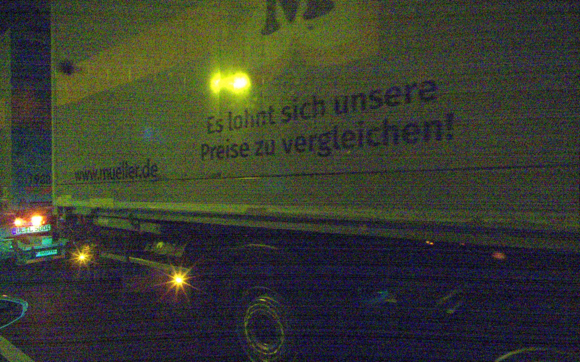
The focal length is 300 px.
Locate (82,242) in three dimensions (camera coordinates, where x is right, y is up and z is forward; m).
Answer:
(-3.62, -0.95, 5.16)

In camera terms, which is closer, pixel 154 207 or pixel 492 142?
pixel 492 142

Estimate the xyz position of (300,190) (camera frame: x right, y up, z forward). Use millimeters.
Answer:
(67, -27, 1918)

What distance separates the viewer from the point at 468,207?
1299mm

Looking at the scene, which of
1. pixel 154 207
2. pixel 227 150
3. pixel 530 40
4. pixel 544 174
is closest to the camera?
pixel 530 40

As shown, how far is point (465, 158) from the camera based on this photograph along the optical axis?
4.30 feet

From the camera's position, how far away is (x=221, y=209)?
2.13 meters

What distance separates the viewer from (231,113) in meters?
2.08

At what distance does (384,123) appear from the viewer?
5.01 feet

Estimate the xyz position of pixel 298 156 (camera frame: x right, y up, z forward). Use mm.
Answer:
(52, 173, 1784)

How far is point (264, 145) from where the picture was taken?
202cm

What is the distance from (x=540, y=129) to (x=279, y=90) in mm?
1385

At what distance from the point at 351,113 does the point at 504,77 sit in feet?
2.24

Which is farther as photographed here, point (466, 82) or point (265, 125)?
point (265, 125)

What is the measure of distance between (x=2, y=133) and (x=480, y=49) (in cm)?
656

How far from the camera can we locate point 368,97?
1645 millimetres

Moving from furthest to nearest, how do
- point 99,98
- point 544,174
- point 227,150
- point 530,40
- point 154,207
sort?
1. point 99,98
2. point 154,207
3. point 227,150
4. point 544,174
5. point 530,40

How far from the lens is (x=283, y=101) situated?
1984mm

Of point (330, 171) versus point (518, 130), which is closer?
point (518, 130)

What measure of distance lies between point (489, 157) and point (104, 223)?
11.4 ft

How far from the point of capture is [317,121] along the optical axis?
175 centimetres

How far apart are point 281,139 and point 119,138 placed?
1.99m

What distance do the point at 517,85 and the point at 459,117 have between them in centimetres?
23
